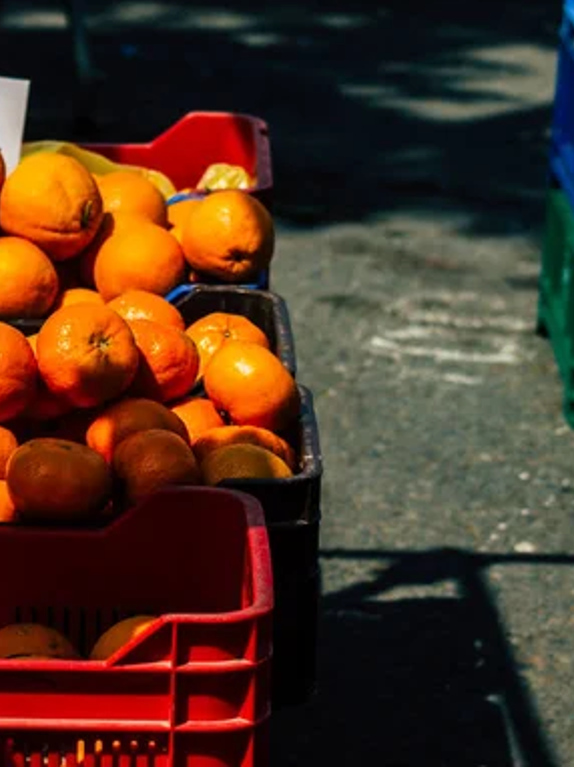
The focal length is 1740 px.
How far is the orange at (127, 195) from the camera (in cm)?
332.6
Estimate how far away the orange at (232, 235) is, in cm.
311.9
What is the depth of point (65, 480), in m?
2.295
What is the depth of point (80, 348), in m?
2.566
